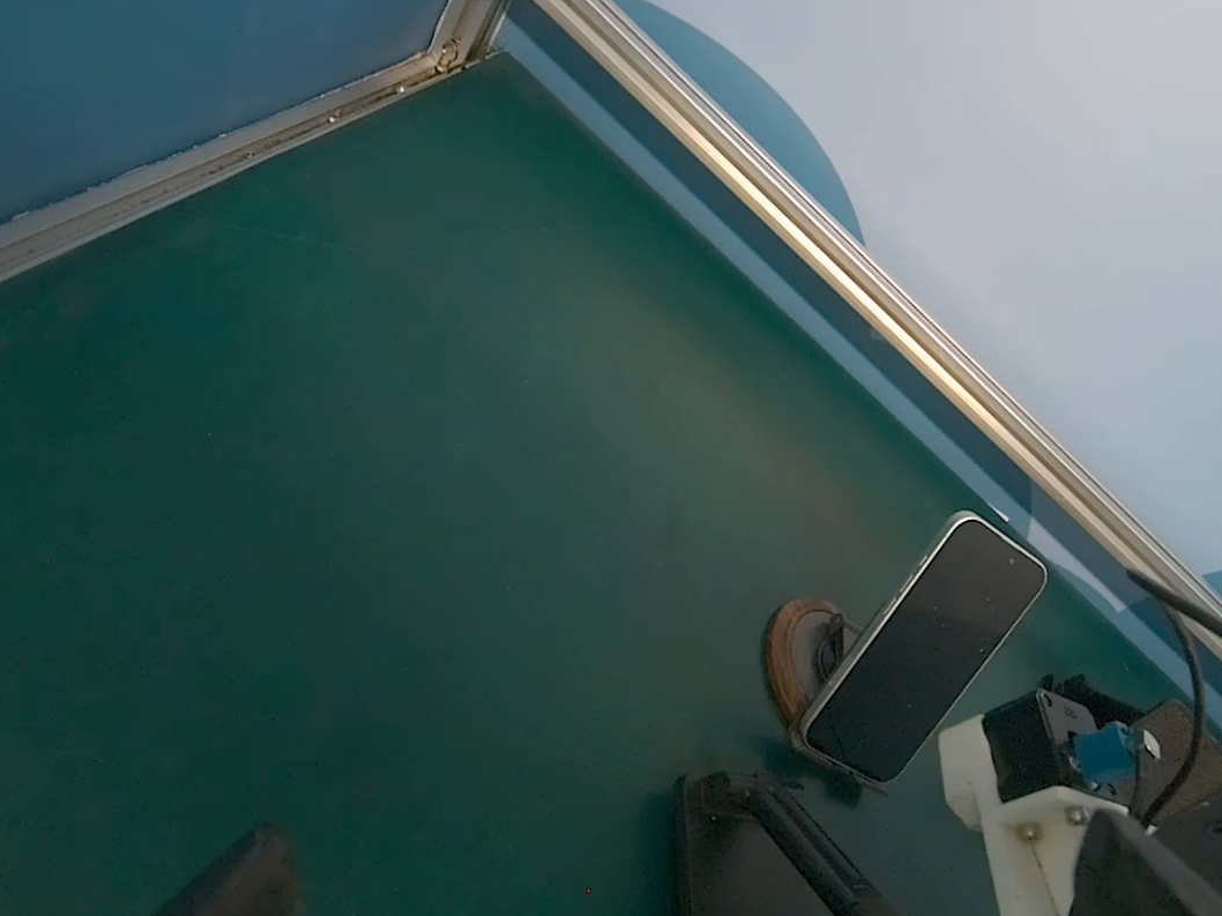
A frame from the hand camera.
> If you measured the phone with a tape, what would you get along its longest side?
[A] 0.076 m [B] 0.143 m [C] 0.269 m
[B] 0.143 m
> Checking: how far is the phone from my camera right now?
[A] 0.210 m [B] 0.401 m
[B] 0.401 m
